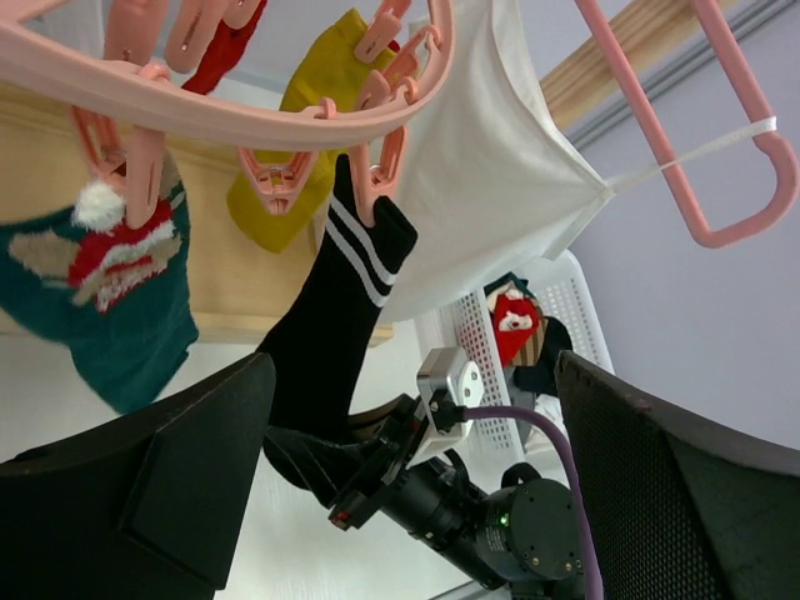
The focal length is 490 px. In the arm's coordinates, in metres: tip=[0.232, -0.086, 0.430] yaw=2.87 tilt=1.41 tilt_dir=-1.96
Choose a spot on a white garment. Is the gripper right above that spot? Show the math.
White garment: at (495, 193)
Spot straight below the gripper: (158, 495)
Gap right in the picture: about 0.173 m
Gap up in the picture: about 0.237 m
Picture right, in the arm's axes = (cos(yaw), sin(yaw)) = (cos(2.87), sin(2.87)) = (-0.963, 0.268)
Picture up, in the arm's axes = (-sin(yaw), cos(yaw)) = (-0.268, -0.963)
Move = gap right * picture right + gap up * picture up = 0.173 * (-0.963, 0.268) + 0.237 * (-0.268, -0.963) = (-0.230, -0.182) m
Goal = tip + move = (0.232, -0.086) + (-0.230, -0.182) = (0.002, -0.268) m
Length of the move = sqrt((-0.230)^2 + (-0.182)^2) = 0.293 m
Lined up (within 0.02 m)? 0.293 >= 0.02, so no
